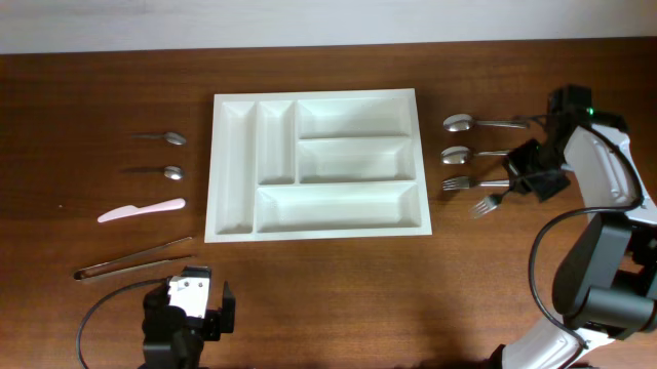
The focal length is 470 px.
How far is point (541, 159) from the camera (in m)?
0.740
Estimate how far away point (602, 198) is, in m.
0.525
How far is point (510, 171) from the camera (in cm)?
81.9
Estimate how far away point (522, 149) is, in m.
0.816
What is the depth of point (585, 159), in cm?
59.1
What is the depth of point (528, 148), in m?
0.817
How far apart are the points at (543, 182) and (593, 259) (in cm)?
32.9
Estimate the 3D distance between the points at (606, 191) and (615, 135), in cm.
12.2
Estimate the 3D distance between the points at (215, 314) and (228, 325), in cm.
5.3
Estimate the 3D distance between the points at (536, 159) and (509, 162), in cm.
6.1
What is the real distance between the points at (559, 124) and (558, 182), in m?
0.185
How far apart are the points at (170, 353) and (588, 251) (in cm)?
49.7
